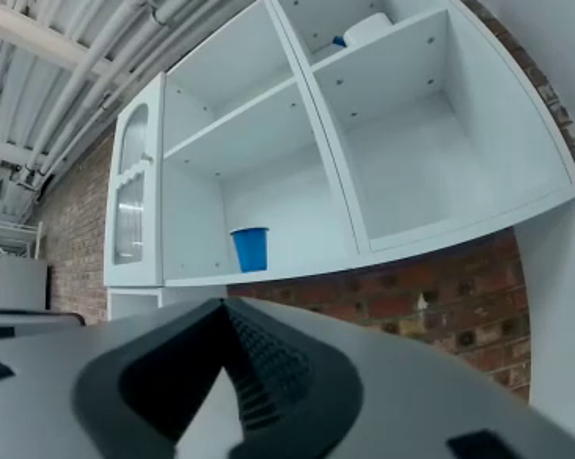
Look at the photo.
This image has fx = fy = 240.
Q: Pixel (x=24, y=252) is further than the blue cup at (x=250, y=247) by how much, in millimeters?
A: about 1871 mm
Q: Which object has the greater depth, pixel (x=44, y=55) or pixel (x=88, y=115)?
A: pixel (x=88, y=115)
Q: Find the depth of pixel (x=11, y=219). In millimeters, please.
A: about 2419 mm
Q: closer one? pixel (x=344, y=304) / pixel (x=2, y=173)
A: pixel (x=344, y=304)
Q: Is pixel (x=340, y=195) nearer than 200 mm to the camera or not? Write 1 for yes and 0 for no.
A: 0
